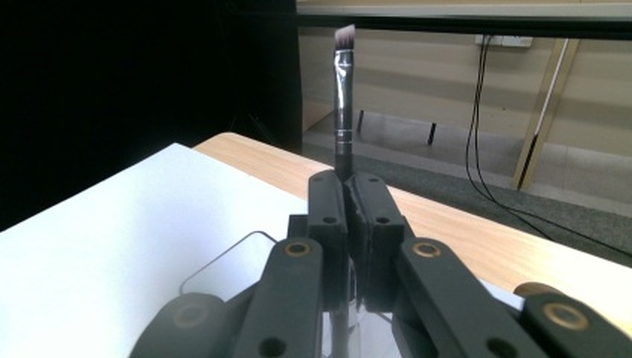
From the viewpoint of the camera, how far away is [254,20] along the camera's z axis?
1047 millimetres

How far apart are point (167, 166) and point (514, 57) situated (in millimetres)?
1157

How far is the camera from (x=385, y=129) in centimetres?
193.2

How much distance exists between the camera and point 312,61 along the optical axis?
1.571 metres

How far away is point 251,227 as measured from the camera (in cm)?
36.3

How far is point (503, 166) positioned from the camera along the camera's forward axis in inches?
58.19

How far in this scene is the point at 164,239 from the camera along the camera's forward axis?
36.1 centimetres

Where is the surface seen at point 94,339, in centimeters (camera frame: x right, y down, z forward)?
(-18.6, 13.6, 27.1)

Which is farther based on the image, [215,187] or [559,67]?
[559,67]

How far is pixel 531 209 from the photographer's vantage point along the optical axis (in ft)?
4.228

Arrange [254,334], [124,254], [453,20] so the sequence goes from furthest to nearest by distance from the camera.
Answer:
[453,20] → [124,254] → [254,334]

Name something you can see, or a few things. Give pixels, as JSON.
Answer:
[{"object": "brush", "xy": [343, 97]}]

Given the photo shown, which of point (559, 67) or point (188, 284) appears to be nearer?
point (188, 284)

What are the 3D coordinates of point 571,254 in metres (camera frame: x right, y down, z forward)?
(0.254, 0.076, 0.319)

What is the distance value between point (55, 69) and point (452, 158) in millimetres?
1552

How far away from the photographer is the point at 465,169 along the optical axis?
4.994ft

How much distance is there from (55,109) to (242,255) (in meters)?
0.692

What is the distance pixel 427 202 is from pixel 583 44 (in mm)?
1004
